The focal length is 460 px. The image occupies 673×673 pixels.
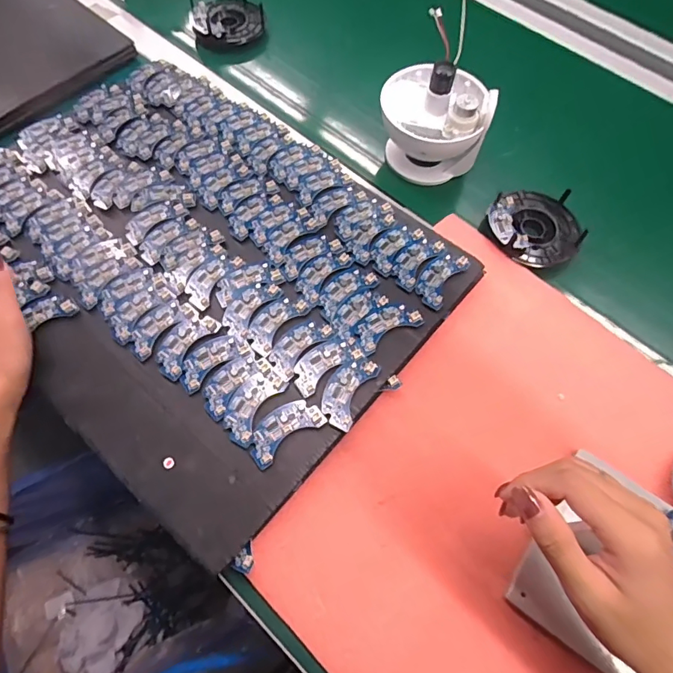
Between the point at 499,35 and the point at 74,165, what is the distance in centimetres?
70.3

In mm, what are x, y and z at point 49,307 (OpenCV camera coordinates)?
(-265, -27, 427)

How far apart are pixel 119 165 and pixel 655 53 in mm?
777

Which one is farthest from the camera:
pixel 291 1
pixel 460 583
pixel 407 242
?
pixel 291 1

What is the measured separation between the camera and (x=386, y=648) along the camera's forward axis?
0.340 m

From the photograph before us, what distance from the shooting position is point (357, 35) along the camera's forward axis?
0.978 meters

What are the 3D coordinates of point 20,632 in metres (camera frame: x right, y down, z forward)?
(-0.631, 0.591, 0.925)

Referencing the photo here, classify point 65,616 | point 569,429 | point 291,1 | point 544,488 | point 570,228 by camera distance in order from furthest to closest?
point 291,1, point 65,616, point 570,228, point 569,429, point 544,488

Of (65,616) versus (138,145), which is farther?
(65,616)

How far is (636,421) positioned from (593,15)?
25.67 inches

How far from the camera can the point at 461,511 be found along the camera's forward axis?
378 mm

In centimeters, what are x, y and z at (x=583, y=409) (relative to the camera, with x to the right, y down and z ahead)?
(22.8, 6.7, 42.7)

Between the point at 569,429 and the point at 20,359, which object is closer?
the point at 20,359

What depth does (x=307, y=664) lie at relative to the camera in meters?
0.342

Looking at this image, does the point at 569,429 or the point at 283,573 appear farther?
the point at 569,429

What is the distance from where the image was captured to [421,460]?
0.399 m

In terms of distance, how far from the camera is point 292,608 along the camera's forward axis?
35.3 cm

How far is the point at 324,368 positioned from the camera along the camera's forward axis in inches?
15.80

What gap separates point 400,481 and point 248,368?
0.161m

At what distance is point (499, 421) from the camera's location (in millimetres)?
417

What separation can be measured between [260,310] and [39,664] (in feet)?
3.232

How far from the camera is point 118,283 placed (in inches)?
17.33

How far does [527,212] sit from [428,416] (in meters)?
0.271
